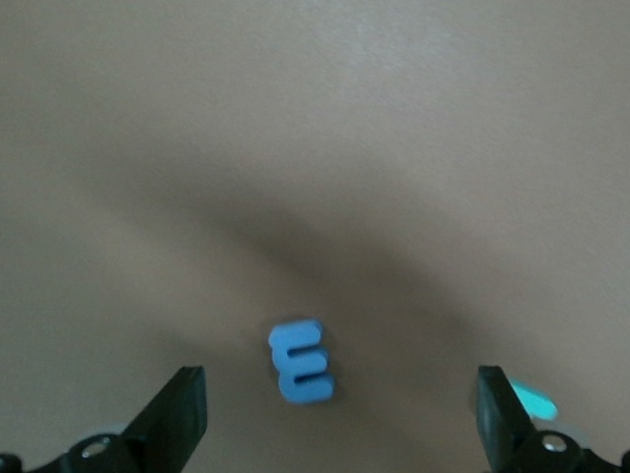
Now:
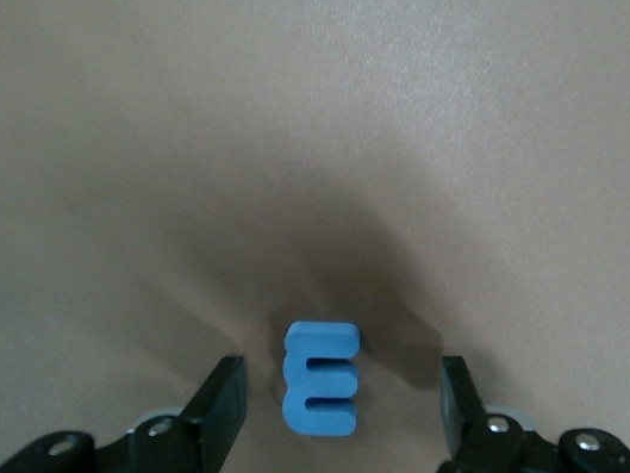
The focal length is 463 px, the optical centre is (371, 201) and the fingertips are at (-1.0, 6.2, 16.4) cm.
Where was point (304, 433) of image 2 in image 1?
[297, 401]
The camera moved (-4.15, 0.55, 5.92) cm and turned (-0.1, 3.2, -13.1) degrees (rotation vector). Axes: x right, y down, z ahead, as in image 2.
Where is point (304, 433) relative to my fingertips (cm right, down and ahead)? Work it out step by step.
In image 1: (297, 401)
Lens distortion: small
Without the rotation = (297, 401) rotated by (0.1, -3.2, 13.1) degrees = (226, 377)
Shift in x = 226 - 304 = -78 px
Pixels from centre = 226 - 371 = -145 px
Depth = (focal length * move right - pixels from centre * move ahead) / shift = (463 * (-4.15) - (-145) * 5.92) / (-78) = (-1921.45 - (-858.4)) / (-78) = -1063.05 / (-78) = 13.6 cm
Right of the camera = (x - centre x) * depth / focal length = (304 - 371) * 13.6 / 463 = -2.0 cm
Down from the camera = (y - centre y) * depth / focal length = (433 - 201) * 13.6 / 463 = 6.8 cm
From the fingertips = (right, down, depth) - fingertips = (-2.0, 6.8, 13.6) - (-1.0, 6.2, 16.4) = (-1.0, 0.6, -2.8) cm
Would the fingertips close on that exact spot? maybe
